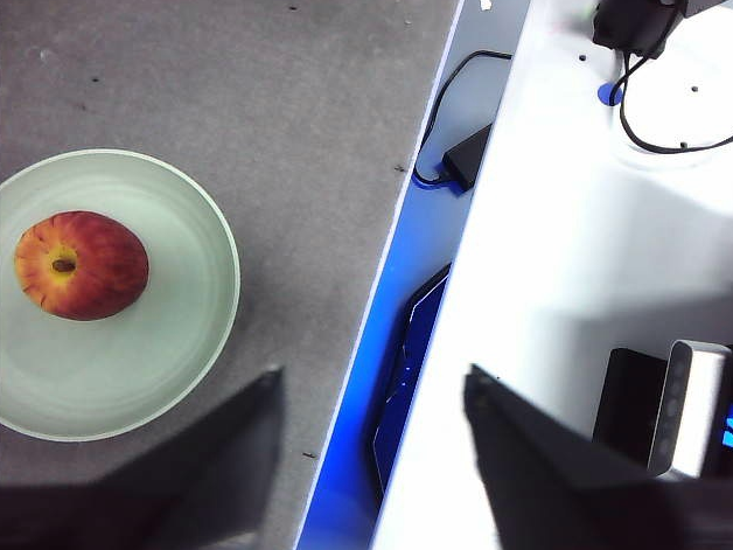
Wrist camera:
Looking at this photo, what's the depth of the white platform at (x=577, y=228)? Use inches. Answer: Roughly 15.5 in
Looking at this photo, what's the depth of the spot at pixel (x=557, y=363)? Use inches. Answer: Roughly 14.8 in
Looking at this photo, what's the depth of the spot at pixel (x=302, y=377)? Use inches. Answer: Roughly 14.7 in
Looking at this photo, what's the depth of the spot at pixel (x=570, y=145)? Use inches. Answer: Roughly 15.9 in
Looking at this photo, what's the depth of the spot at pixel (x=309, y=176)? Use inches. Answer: Roughly 15.8 in
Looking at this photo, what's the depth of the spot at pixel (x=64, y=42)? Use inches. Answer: Roughly 16.4 in
